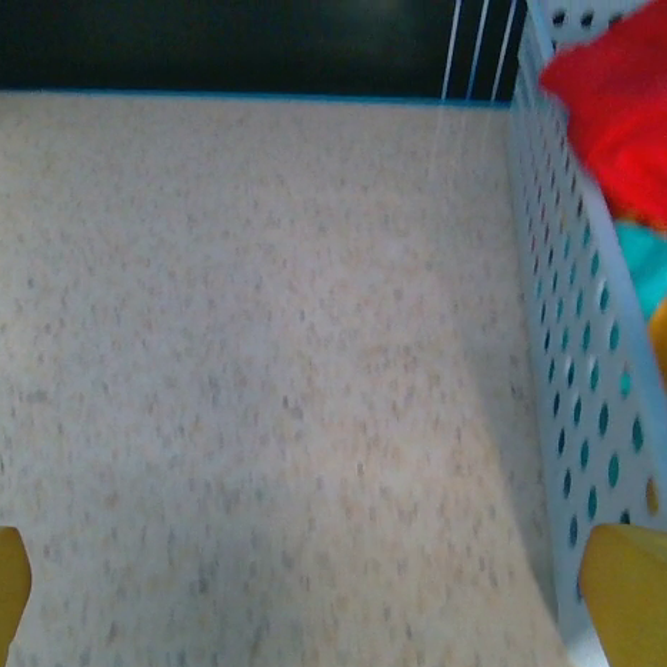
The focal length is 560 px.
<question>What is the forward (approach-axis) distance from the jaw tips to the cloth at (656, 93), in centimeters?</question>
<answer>9.3 centimeters</answer>
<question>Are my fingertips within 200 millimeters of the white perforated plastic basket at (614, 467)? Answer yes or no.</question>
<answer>yes</answer>
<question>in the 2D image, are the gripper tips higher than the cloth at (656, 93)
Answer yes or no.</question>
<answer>no</answer>
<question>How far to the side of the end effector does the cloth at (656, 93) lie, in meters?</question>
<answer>0.094 meters to the right</answer>
